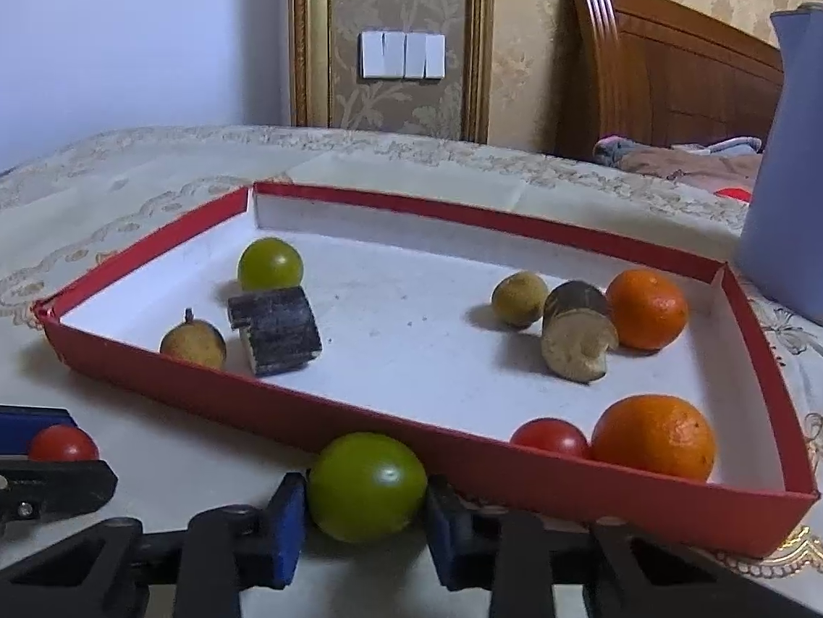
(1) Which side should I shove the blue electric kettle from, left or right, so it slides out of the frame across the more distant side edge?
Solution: right
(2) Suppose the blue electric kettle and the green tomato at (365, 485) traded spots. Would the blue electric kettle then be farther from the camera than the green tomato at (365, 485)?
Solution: no
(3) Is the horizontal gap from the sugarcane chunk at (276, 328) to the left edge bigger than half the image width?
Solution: no
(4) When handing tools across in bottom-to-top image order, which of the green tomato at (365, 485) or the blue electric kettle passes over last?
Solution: the blue electric kettle
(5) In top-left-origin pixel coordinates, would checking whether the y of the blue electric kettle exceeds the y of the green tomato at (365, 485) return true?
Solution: no
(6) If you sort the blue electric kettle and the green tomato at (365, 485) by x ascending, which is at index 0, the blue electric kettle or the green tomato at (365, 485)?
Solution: the green tomato
